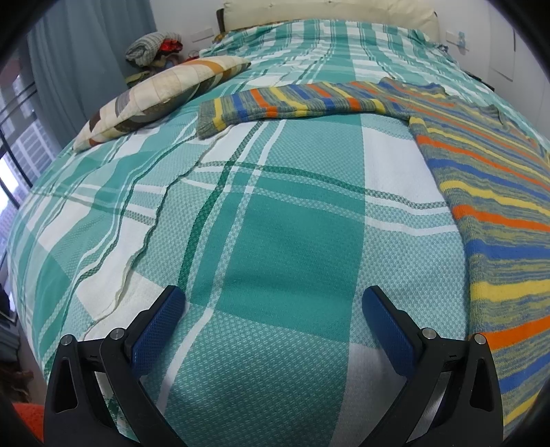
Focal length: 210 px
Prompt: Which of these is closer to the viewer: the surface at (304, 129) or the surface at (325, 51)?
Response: The surface at (304, 129).

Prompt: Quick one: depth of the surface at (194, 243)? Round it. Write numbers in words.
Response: Eleven centimetres.

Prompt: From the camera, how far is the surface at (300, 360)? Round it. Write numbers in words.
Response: Seven centimetres.

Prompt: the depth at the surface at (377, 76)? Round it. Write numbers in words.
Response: Thirty centimetres.

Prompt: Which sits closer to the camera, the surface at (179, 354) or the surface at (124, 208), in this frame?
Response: The surface at (179, 354).

